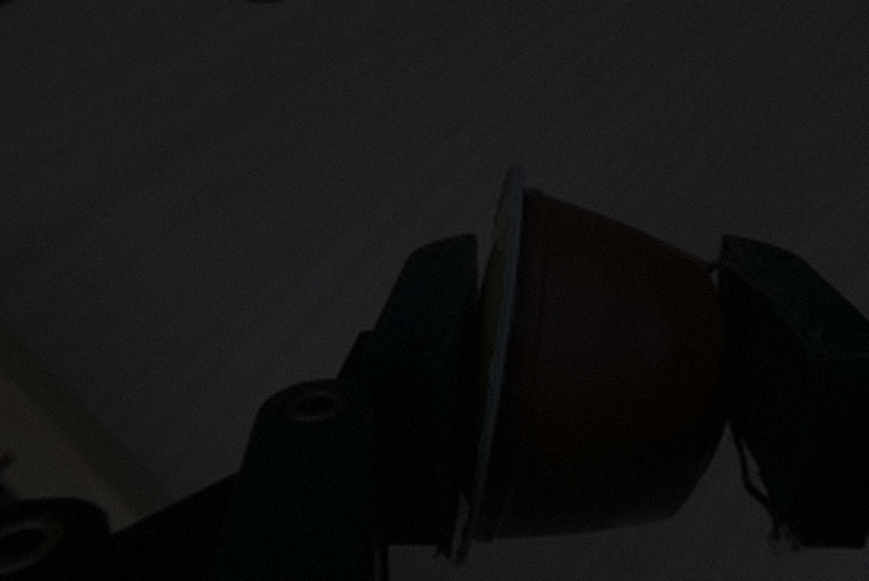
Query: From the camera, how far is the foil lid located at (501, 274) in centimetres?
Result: 8.7
